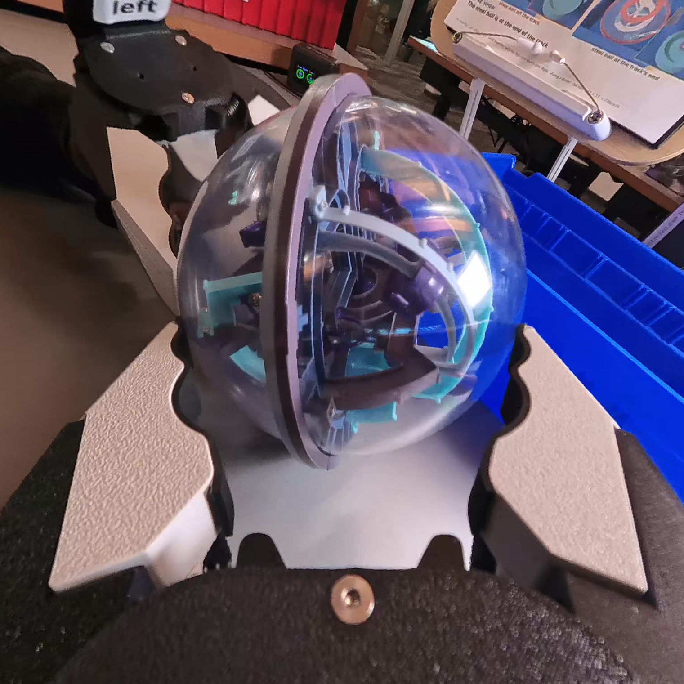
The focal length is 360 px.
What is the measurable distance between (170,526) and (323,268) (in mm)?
72

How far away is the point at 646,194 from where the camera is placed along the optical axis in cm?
122.9

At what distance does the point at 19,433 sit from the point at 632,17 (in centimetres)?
55.8

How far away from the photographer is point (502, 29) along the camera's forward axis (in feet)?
1.290

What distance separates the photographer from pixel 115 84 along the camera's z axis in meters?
0.185

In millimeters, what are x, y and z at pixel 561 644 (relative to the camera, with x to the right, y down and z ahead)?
(28, 38, 44)

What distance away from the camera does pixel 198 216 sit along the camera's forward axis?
0.122m

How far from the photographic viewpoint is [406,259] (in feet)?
0.348

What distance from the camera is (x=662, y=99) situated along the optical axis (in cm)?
31.4

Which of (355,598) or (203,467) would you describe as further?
(203,467)

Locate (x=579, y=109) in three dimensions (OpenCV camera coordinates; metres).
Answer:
(0.225, -0.219, 0.336)

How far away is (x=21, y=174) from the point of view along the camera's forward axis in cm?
27.3

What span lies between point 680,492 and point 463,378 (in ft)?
0.531

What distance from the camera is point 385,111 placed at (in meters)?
0.120

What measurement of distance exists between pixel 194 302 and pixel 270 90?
180mm

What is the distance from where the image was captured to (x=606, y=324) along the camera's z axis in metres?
0.353

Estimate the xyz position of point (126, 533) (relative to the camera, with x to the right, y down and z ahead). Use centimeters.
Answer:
(-3.6, 3.2, 6.2)

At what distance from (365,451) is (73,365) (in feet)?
0.548

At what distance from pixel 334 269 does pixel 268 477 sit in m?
0.127
